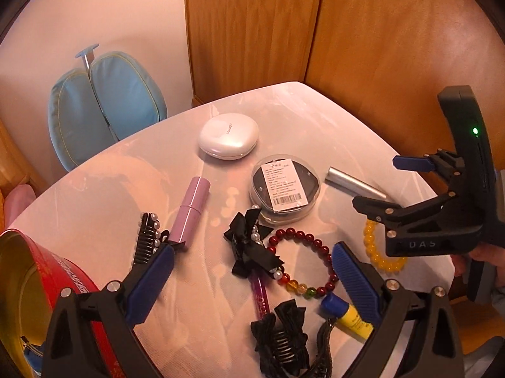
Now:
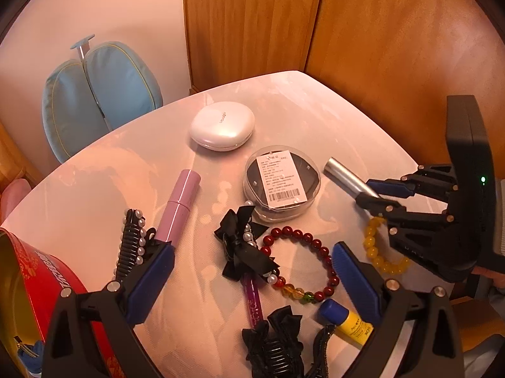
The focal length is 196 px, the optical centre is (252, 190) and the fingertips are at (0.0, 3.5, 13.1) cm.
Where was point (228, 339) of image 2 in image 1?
[237, 332]
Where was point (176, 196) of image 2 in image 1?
[188, 201]
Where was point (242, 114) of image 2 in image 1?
[247, 125]
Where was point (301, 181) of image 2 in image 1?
[302, 187]
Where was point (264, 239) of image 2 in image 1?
[269, 240]
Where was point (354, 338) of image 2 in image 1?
[355, 330]
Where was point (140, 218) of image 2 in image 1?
[155, 220]
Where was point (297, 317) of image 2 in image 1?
[301, 309]
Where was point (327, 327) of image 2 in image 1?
[330, 320]
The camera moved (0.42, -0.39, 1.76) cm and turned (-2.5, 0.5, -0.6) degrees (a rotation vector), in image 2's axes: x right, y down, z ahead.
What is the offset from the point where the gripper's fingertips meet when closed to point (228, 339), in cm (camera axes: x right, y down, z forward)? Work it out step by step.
Same point in image 1: (237, 332)
Lens distortion: too large to triangulate
Depth by eye ≈ 12.4 cm
Right of the camera ≈ -2.0 cm
Down from the camera ≈ 12.0 cm
From the fingertips = (right, down, depth) - fingertips = (-2.0, 12.0, 12.4) - (0.0, 3.5, 13.1) = (-2.0, 8.5, -0.7) cm
Between the fingers? no
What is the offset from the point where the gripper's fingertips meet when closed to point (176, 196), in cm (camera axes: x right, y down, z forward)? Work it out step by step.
Same point in image 1: (188, 201)
Lens distortion: too large to triangulate
Depth by eye ≈ 16.7 cm
Right of the camera ≈ -6.8 cm
Down from the camera ≈ 0.5 cm
From the fingertips = (right, down, depth) - fingertips = (-6.8, 0.5, 16.7) - (0.0, 3.5, 13.1) = (-6.8, -3.0, 3.6) cm
Between the fingers? no
